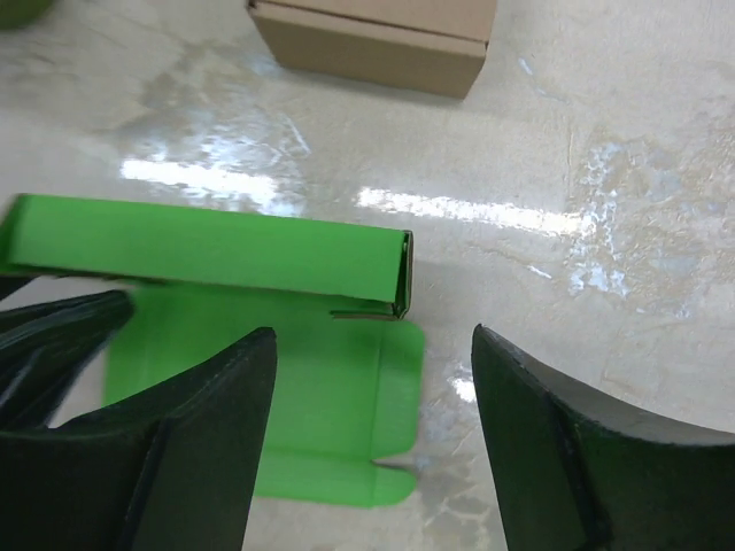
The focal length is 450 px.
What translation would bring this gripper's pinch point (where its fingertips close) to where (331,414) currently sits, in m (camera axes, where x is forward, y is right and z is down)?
(0.077, -0.021, 0.049)

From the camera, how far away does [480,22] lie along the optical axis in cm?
16.4

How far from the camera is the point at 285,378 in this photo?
0.226m

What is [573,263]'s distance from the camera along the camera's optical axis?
0.220 metres

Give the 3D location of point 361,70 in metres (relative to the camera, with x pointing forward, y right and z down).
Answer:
(0.201, -0.007, -0.095)

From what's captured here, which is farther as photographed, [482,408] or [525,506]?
[482,408]

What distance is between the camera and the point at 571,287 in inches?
8.71

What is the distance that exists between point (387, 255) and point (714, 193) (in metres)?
0.182

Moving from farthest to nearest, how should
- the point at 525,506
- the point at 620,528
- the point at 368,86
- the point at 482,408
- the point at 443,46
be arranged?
1. the point at 368,86
2. the point at 443,46
3. the point at 482,408
4. the point at 525,506
5. the point at 620,528

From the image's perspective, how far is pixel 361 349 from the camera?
224 millimetres

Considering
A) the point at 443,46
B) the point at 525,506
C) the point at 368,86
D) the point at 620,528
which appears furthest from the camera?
the point at 368,86

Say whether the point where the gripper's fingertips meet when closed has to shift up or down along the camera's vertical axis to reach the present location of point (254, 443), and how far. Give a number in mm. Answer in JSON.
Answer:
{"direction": "down", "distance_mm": 26}

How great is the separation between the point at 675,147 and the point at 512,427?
0.612 feet

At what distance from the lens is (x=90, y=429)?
65 mm

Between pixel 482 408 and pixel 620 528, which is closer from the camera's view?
pixel 620 528

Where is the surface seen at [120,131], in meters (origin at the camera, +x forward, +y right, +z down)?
(0.221, -0.127, -0.075)

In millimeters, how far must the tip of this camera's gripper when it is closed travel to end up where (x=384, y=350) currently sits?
76

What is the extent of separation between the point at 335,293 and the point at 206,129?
0.443 feet

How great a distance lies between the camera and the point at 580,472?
70 mm

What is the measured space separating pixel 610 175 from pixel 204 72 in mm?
203

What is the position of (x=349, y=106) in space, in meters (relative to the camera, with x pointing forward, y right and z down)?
(0.218, -0.013, -0.085)

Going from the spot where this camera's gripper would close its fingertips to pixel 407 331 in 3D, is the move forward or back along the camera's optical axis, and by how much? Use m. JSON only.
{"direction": "forward", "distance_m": 0.073}

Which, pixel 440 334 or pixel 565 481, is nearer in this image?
pixel 565 481

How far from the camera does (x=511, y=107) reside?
0.216 metres

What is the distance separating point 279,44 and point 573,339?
0.191 m

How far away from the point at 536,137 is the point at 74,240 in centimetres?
19.7

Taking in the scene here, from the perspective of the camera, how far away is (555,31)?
0.213m
